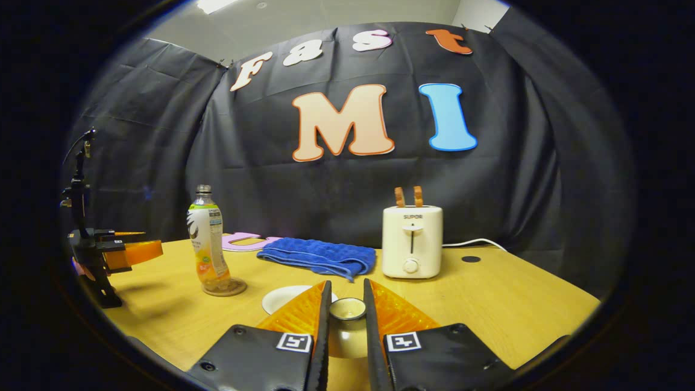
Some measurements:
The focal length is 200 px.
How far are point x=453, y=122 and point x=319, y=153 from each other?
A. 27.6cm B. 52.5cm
B

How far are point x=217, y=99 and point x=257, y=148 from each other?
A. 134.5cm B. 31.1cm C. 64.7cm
C

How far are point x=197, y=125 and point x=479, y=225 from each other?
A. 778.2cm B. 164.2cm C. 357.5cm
B

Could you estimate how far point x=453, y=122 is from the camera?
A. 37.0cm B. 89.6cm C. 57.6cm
C

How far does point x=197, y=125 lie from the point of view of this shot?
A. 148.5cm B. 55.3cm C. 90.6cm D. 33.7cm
C

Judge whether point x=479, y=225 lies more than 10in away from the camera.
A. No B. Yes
B

